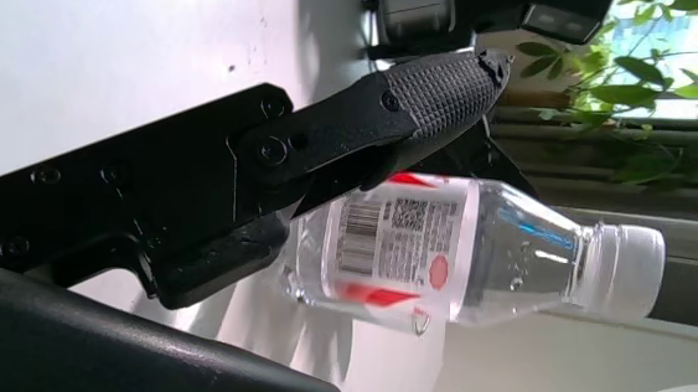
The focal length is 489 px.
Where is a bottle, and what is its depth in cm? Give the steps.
Pixel: (463, 252)
Endpoints: (470, 325), (484, 181)
Span in pixels = sqrt((484 - 470)**2 + (325 - 181)**2) = 145 px
True span ~ 4.9 cm
Depth = focal length * true span / span in pixels = 489 * 4.9 / 145 = 16.5 cm
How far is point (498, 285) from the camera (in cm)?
15.7
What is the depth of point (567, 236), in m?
0.16
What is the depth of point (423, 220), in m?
0.16
